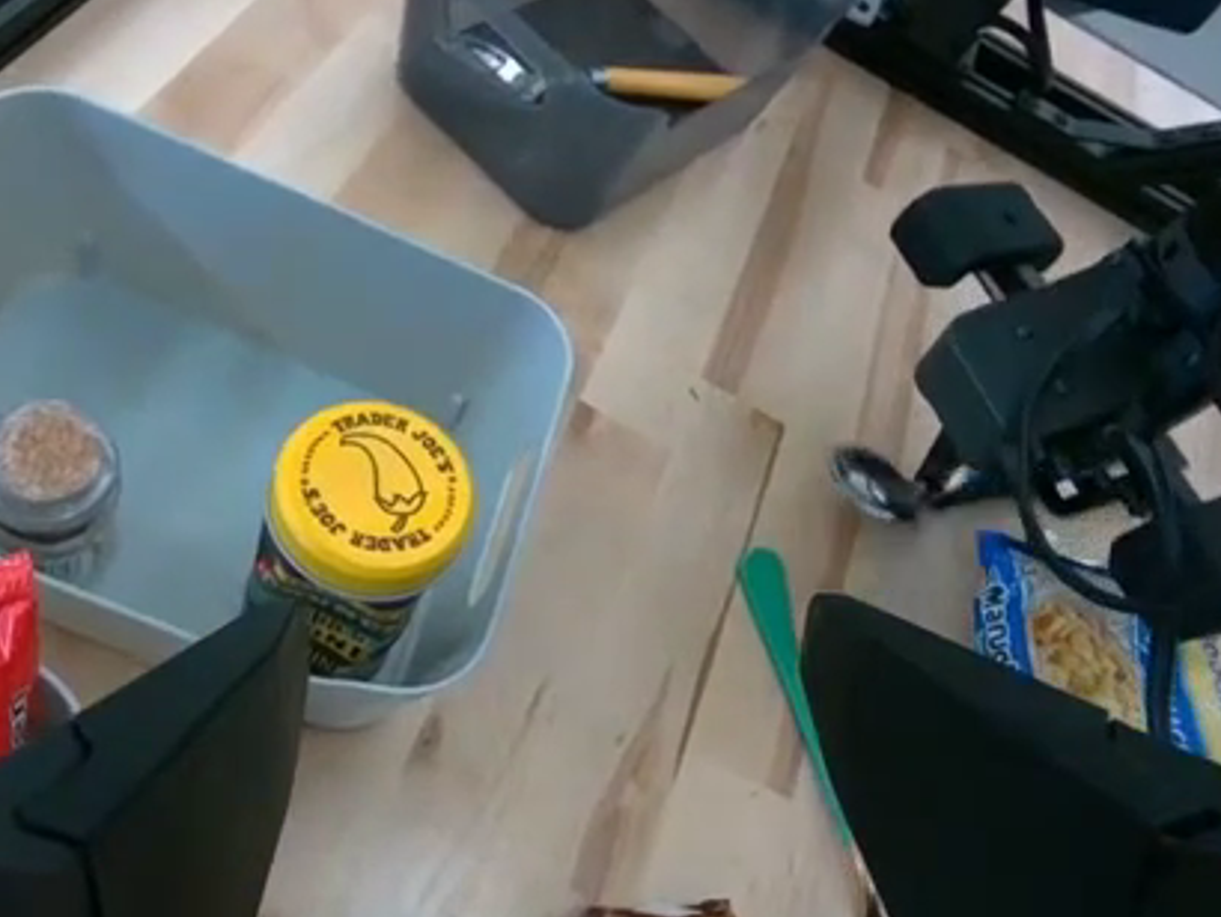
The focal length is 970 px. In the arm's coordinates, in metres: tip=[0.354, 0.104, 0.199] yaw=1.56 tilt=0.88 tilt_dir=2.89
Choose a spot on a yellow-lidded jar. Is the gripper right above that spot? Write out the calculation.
Yellow-lidded jar: pixel (373, 489)
Spot straight below the gripper: (314, 860)
Gap right in the image ≈ -0.005 m (measured parallel to the ground, though from here the point appears right of the landing spot)
Gap up in the image ≈ 0.070 m
Image right, in the arm's axes = (cos(yaw), sin(yaw)) = (cos(1.56), sin(1.56)) = (0.011, 1.000)
Image up, in the arm's axes = (-sin(yaw), cos(yaw)) = (-1.000, 0.011)
Move = gap right × image right + gap up × image up = -0.005 × (0.011, 1.000) + 0.070 × (-1.000, 0.011) = (-0.070, -0.004) m
Target = tip + move = (0.354, 0.104) + (-0.070, -0.004) = (0.284, 0.100) m
Length of the move = √((-0.070)² + (-0.004)²) = 0.070 m
Lined up (within 0.02 m)? 0.070 ≥ 0.02, so no
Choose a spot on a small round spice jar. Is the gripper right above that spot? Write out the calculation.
Small round spice jar: pixel (40, 462)
Spot straight below the gripper: (314, 860)
Gap right in the image ≈ -0.088 m
Gap up in the image ≈ 0.091 m
Image right, in the arm's axes = (cos(yaw), sin(yaw)) = (cos(1.56), sin(1.56)) = (0.011, 1.000)
Image up, in the arm's axes = (-sin(yaw), cos(yaw)) = (-1.000, 0.011)
Move = gap right × image right + gap up × image up = -0.088 × (0.011, 1.000) + 0.091 × (-1.000, 0.011) = (-0.092, -0.087) m
Target = tip + move = (0.354, 0.104) + (-0.092, -0.087) = (0.262, 0.017) m
Length of the move = √((-0.092)² + (-0.087)²) = 0.127 m
Lined up (within 0.02 m)? 0.127 ≥ 0.02, so no
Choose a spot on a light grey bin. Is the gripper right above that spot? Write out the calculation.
Light grey bin: pixel (153, 290)
Spot straight below the gripper: (314, 860)
Gap right in the image ≈ -0.074 m
Gap up in the image ≈ 0.191 m
Image right, in the arm's axes = (cos(yaw), sin(yaw)) = (cos(1.56), sin(1.56)) = (0.011, 1.000)
Image up, in the arm's axes = (-sin(yaw), cos(yaw)) = (-1.000, 0.011)
Move = gap right × image right + gap up × image up = -0.074 × (0.011, 1.000) + 0.191 × (-1.000, 0.011) = (-0.192, -0.072) m
Target = tip + move = (0.354, 0.104) + (-0.192, -0.072) = (0.162, 0.032) m
Length of the move = √((-0.192)² + (-0.072)²) = 0.205 m
Lined up (within 0.02 m)? 0.205 ≥ 0.02, so no
